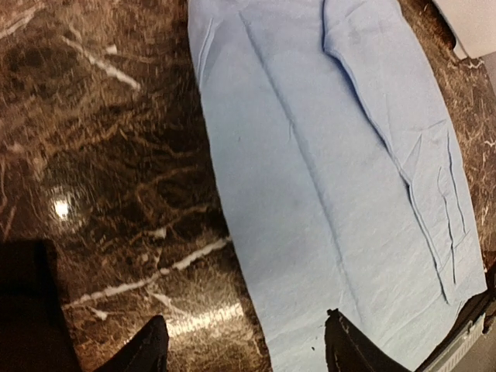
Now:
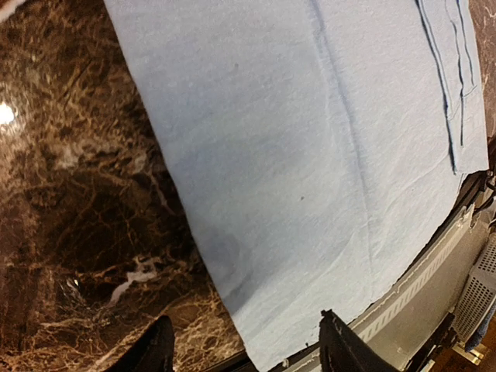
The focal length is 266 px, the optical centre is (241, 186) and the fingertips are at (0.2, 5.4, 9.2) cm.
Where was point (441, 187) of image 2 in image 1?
[435, 318]
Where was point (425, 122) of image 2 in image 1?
[416, 281]
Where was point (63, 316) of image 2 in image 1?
out of view
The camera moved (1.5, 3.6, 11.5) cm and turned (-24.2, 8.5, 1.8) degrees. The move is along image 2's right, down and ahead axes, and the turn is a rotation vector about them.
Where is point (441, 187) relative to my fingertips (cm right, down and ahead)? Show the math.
Same point in image 1: (435, 318)
Lens distortion: too large to triangulate
Depth ≈ 19.8 cm
Right of the camera ≈ 18.5 cm
Down from the camera ≈ 0.0 cm
From the fingertips = (right, down, depth) - fingertips = (18.5, 0.0, 19.8) - (0.2, 5.4, 9.2) = (18.3, -5.4, 10.6) cm
Between the fingers? no
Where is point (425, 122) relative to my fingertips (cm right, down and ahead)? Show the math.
Same point in image 1: (416, 281)
Lens distortion: too large to triangulate
Depth ≈ 15.8 cm
Right of the camera ≈ 13.5 cm
Down from the camera ≈ -4.7 cm
From the fingertips = (right, down, depth) - fingertips = (13.5, -4.7, 15.8) - (0.2, 5.4, 9.2) = (13.3, -10.1, 6.6) cm
Between the fingers? no
